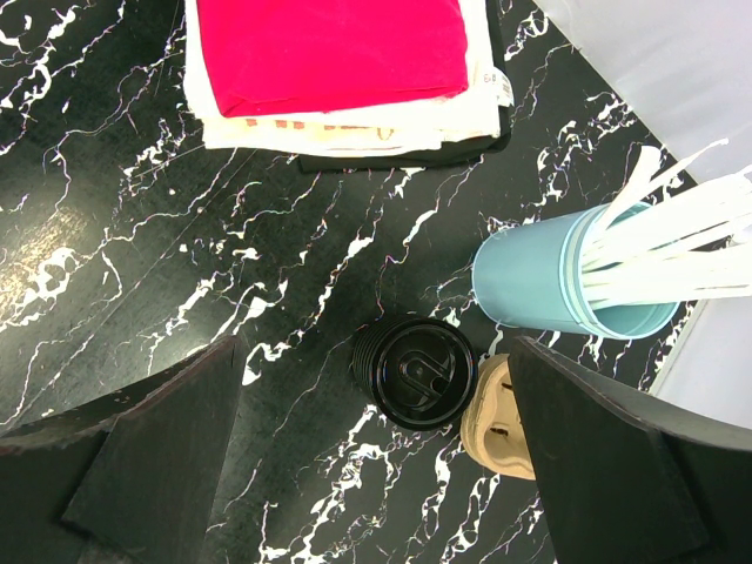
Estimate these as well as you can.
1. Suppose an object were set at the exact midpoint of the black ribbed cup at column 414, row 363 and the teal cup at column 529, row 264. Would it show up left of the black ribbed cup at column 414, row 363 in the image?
No.
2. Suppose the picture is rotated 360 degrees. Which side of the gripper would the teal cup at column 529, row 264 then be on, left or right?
Right.
